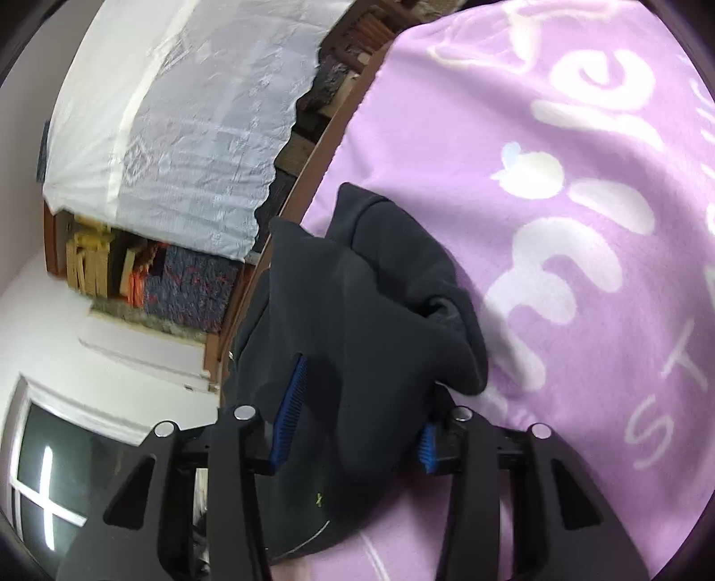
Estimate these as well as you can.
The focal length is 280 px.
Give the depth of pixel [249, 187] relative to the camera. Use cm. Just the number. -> 91.3
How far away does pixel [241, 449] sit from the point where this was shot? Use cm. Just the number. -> 6.3
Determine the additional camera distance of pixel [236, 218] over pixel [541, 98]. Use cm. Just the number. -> 88.3
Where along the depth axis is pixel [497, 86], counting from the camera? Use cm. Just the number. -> 11.2
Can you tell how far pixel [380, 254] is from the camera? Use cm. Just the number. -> 14.8
